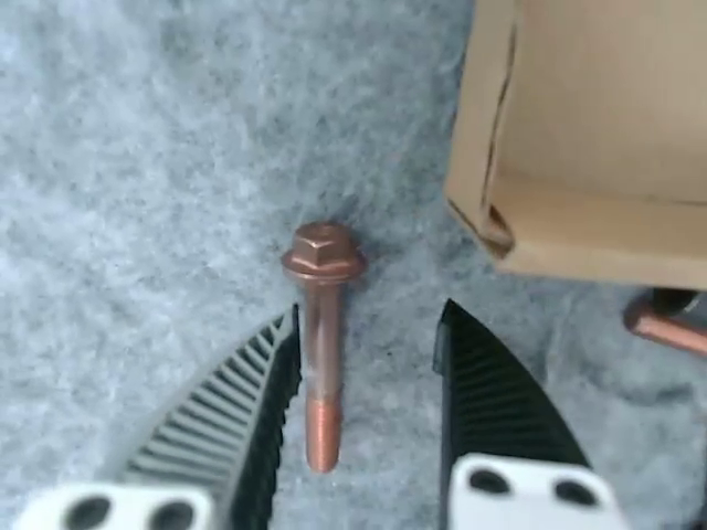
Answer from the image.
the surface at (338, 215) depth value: 134mm.
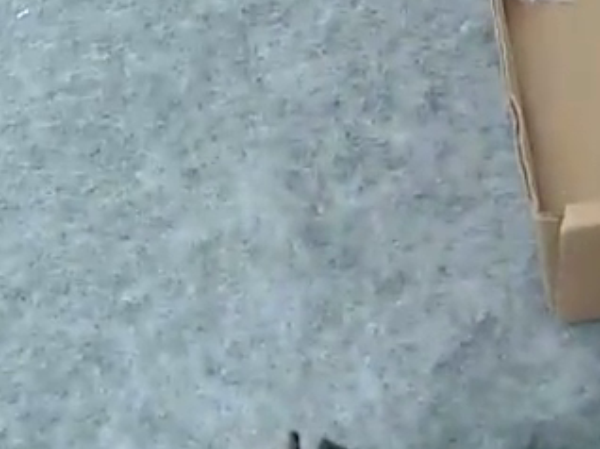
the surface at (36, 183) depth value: 235mm.
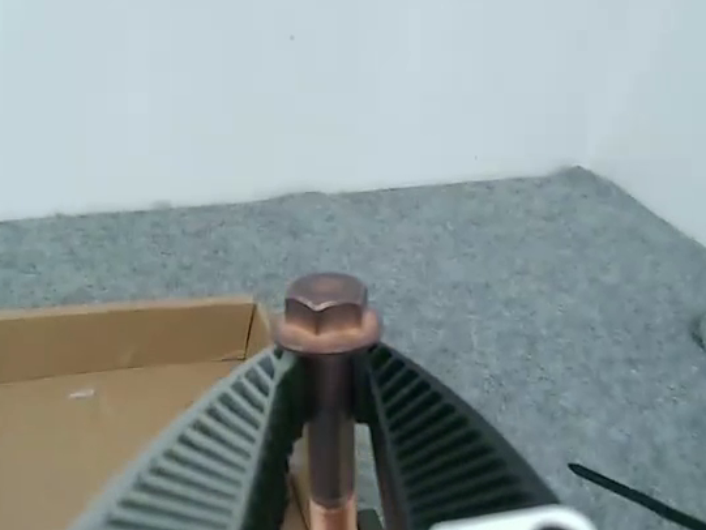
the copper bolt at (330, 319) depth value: 114mm.
